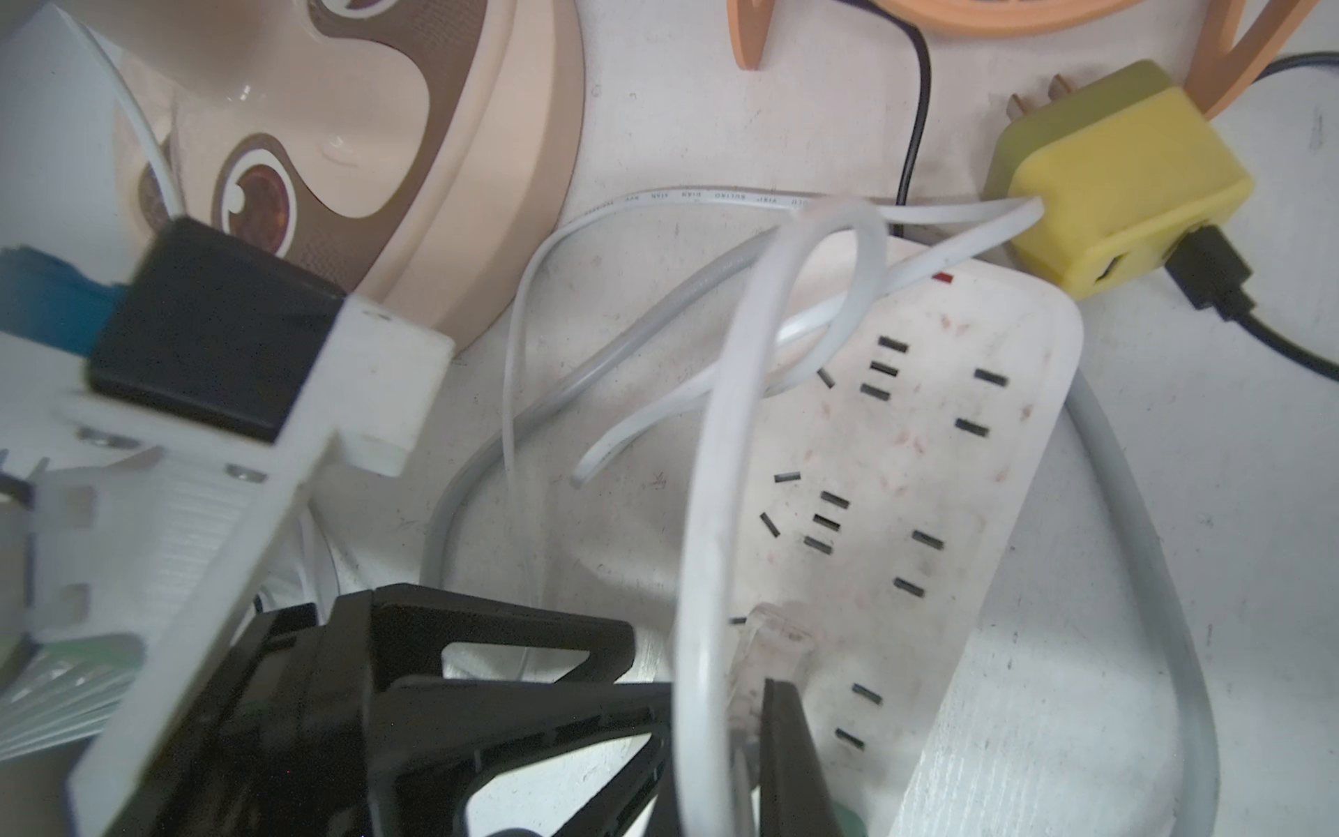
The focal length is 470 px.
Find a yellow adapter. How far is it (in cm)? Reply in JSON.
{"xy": [1115, 181], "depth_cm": 11.3}
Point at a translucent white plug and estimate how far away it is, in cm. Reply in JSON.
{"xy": [768, 648], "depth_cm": 12.6}
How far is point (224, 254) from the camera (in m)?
0.087
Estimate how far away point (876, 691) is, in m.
0.129
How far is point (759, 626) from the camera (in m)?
0.131
